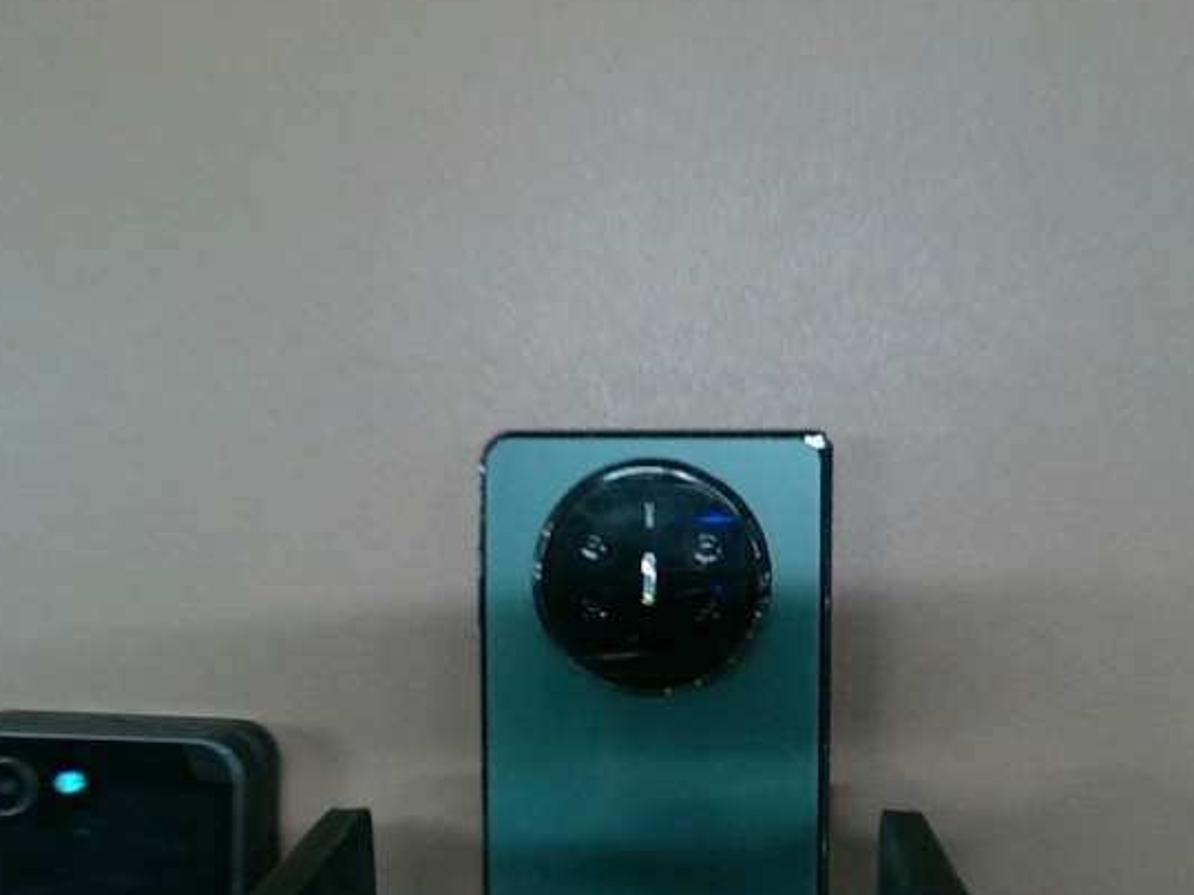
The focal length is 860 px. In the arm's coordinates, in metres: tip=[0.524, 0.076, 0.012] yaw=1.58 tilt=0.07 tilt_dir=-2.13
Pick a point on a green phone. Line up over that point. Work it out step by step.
Green phone: pixel (653, 741)
Where the gripper would land: (630, 821)
Offset right in the picture ≈ 0.004 m
Offset up in the picture ≈ 0.016 m
Picture right, in the arm's axes = (cos(yaw), sin(yaw)) = (cos(1.58), sin(1.58)) = (-0.009, 1.000)
Picture up, in the arm's axes = (-sin(yaw), cos(yaw)) = (-1.000, -0.009)
Move = offset right · picture right + offset up · picture up = 0.004 · (-0.009, 1.000) + 0.016 · (-1.000, -0.009) = (-0.016, 0.004) m
Goal = tip + move = (0.524, 0.076) + (-0.016, 0.004) = (0.508, 0.080) m
Length of the move = √((-0.016)² + 0.004²) = 0.016 m
Already lined up (within 0.02 m)? 0.016 < 0.02, so yes
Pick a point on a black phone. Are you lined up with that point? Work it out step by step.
Black phone: pixel (96, 847)
Where the gripper would land: (630, 821)
Offset right in the picture ≈ -0.111 m
Offset up in the picture ≈ -0.006 m
Picture right, in the arm's axes = (cos(yaw), sin(yaw)) = (cos(1.58), sin(1.58)) = (-0.009, 1.000)
Picture up, in the arm's axes = (-sin(yaw), cos(yaw)) = (-1.000, -0.009)
Move = offset right · picture right + offset up · picture up = -0.111 · (-0.009, 1.000) + (-0.006) · (-1.000, -0.009) = (0.007, -0.111) m
Goal = tip + move = (0.524, 0.076) + (0.007, -0.111) = (0.531, -0.035) m
Length of the move = √(0.007² + (-0.111)²) = 0.111 m
Lined up (within 0.02 m)? 0.111 ≥ 0.02, so no
